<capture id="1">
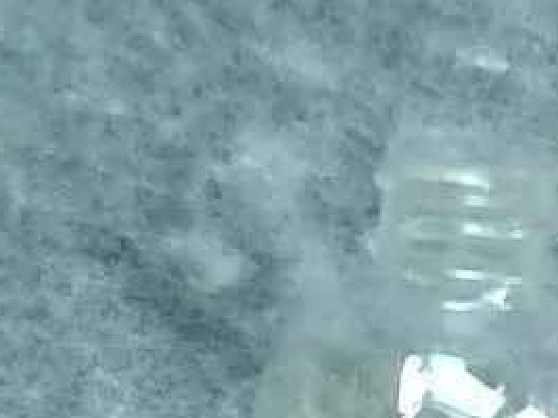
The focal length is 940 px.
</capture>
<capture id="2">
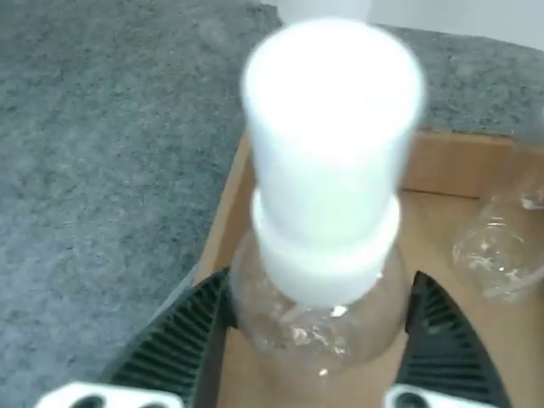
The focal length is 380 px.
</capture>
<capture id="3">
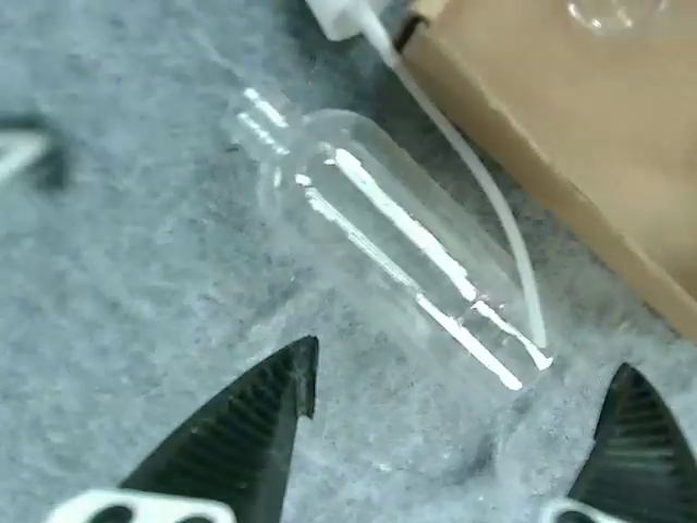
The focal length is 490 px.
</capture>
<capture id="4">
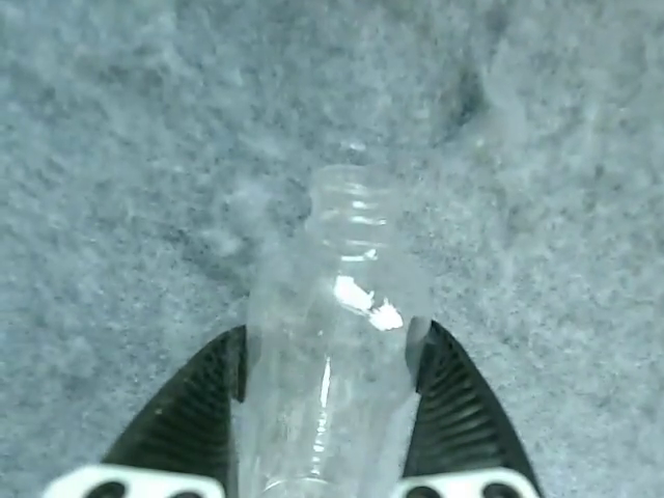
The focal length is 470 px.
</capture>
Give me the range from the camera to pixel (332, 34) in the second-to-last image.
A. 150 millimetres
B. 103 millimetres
A
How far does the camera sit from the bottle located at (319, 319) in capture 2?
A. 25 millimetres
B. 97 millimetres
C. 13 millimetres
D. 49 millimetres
B
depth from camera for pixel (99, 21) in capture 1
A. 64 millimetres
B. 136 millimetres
B
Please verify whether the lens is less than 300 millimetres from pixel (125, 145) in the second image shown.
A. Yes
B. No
A
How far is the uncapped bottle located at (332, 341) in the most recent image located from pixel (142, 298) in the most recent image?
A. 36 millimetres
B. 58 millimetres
B
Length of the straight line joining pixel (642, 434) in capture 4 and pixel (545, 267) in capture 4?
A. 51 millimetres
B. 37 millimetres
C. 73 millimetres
C
